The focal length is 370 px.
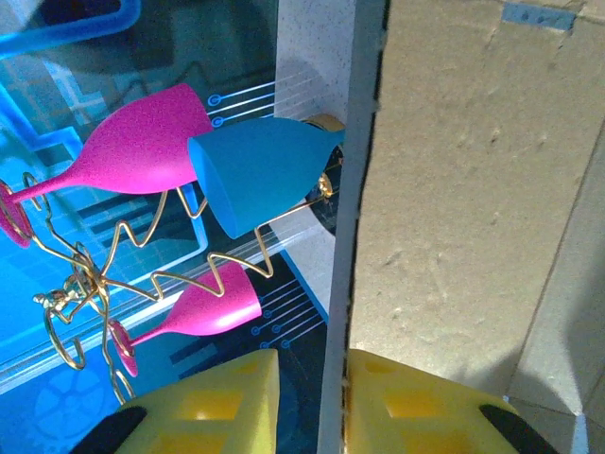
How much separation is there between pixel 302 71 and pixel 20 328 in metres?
0.616

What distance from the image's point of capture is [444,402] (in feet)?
0.216

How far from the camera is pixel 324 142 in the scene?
0.306 metres

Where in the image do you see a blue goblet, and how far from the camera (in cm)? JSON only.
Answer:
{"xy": [256, 170], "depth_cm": 25.8}

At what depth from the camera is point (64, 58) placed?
0.333m

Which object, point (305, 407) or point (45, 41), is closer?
point (45, 41)

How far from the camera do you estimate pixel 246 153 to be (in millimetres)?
257

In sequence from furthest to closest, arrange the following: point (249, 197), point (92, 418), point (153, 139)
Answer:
1. point (92, 418)
2. point (153, 139)
3. point (249, 197)

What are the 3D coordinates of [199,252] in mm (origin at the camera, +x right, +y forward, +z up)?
(-209, 742, -43)

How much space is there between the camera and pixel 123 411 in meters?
0.064

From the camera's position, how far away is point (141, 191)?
316 mm

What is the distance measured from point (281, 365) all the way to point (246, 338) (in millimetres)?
90

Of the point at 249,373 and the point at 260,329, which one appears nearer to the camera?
the point at 249,373

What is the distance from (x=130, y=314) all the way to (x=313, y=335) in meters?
0.368

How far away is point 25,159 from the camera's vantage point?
1.280ft

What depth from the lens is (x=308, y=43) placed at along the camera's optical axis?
38.2cm

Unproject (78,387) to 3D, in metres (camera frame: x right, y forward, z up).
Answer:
(-0.418, 0.680, -0.291)

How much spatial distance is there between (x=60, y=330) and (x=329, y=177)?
576mm

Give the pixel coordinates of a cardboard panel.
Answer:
[454,189]
